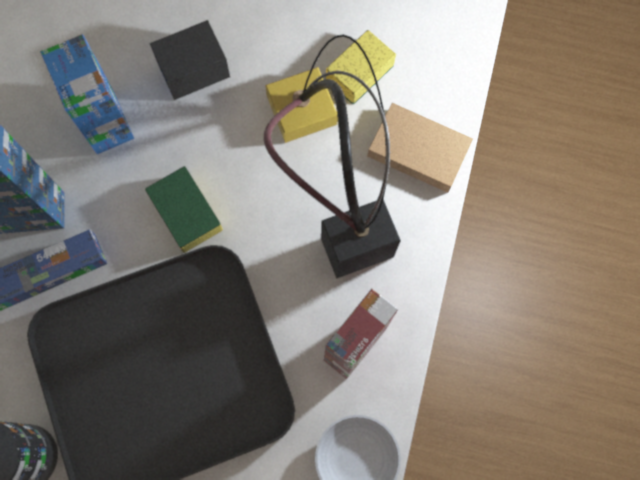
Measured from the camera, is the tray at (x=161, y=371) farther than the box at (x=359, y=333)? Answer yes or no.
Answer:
Yes.
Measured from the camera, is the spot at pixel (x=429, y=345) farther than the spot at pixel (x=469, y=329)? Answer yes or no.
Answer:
No.
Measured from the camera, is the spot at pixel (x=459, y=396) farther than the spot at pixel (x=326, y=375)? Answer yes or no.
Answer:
Yes.
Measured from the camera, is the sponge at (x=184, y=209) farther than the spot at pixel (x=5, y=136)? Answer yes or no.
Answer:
Yes.
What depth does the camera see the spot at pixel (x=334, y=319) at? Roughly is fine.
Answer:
115 cm.
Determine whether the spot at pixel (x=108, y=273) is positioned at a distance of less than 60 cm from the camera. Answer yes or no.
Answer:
No.
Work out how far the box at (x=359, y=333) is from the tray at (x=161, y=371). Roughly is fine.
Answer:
32 cm.
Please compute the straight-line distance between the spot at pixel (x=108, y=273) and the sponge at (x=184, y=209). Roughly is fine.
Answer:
14 cm.
